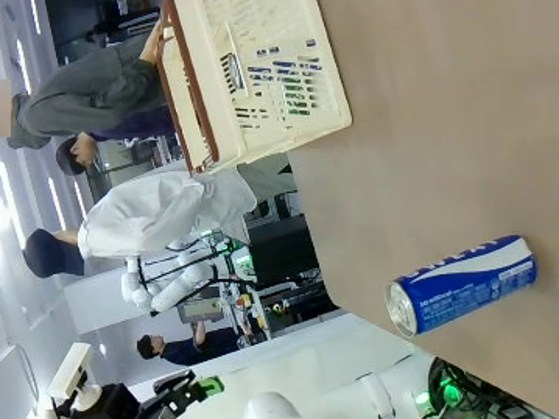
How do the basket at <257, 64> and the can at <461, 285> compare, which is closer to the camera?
can
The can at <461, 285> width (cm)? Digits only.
5.2
